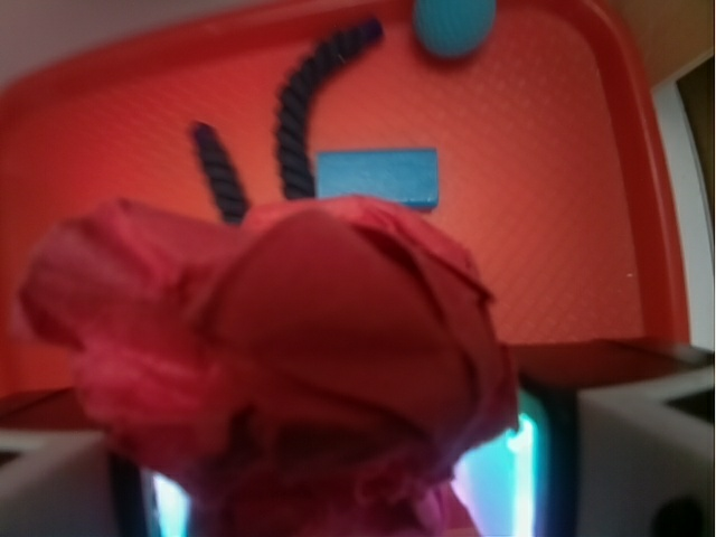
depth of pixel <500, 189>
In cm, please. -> Roughly 19.8cm from the viewpoint.
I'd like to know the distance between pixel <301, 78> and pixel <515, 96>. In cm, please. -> Straight line: 11.9cm.
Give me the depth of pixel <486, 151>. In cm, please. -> 19.9cm or so.
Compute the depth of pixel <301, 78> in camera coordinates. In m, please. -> Estimated at 0.203m.
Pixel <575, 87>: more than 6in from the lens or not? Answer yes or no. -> yes
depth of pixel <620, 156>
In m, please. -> Pixel <620, 156> sits about 0.191m away.
